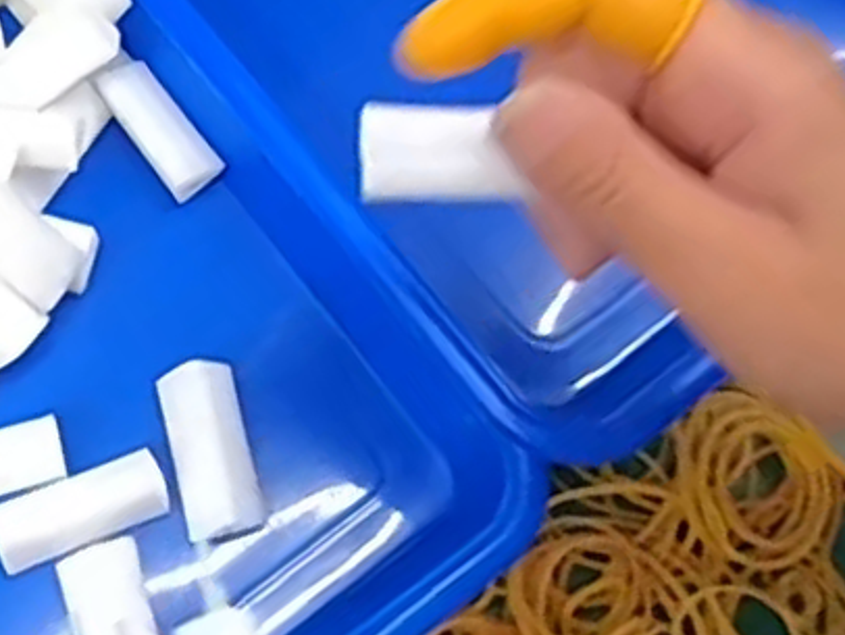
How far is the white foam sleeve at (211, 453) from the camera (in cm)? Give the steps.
Opposite edges: (189, 361), (231, 538)
True size ~ 4.9 cm
Size in pixels = sqrt((231 - 189)**2 + (538 - 361)**2) = 182 px
Focal length ~ 1210 px
Distance = focal length * true size / size in pixels = 1210 * 4.9 / 182 = 32.6 cm
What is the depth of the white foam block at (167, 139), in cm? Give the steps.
Opposite edges: (112, 64), (205, 189)
True size ~ 4.8 cm
Size in pixels = sqrt((205 - 112)**2 + (189 - 64)**2) = 156 px
Distance = focal length * true size / size in pixels = 1210 * 4.8 / 156 = 37.2 cm
